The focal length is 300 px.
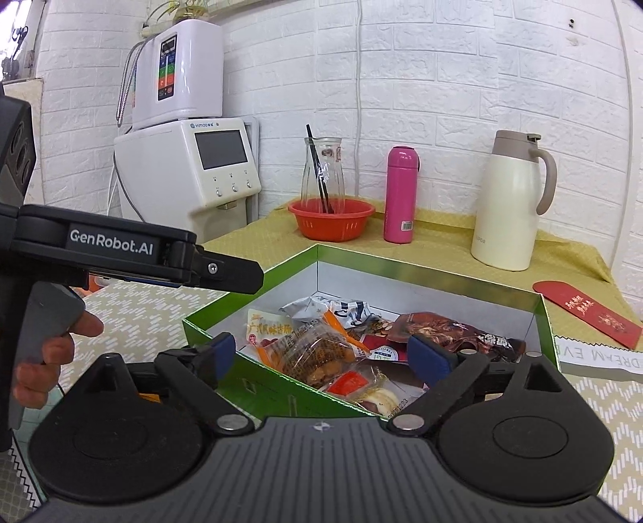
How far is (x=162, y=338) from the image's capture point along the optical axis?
0.298 meters

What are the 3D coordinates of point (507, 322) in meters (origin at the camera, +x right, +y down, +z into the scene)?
(0.201, 0.067, 0.277)

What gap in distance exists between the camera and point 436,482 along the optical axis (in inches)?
1.45

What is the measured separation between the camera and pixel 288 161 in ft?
2.538

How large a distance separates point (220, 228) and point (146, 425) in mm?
782

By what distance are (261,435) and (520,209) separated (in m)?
0.558

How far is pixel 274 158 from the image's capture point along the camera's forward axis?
2.586 ft

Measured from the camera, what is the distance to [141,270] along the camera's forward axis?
8.9cm

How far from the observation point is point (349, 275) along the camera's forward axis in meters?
0.368

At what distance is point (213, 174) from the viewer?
66.3 cm

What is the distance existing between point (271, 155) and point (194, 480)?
2.721ft

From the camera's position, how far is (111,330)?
299 millimetres

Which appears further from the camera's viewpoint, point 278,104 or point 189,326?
point 278,104

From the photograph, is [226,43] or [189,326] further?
[226,43]

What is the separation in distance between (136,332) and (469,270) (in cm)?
52.4

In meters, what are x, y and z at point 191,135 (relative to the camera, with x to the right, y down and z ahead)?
(-0.305, -0.294, 0.608)

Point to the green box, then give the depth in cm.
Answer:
(541, 318), 23.2 cm

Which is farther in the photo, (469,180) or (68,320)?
(469,180)
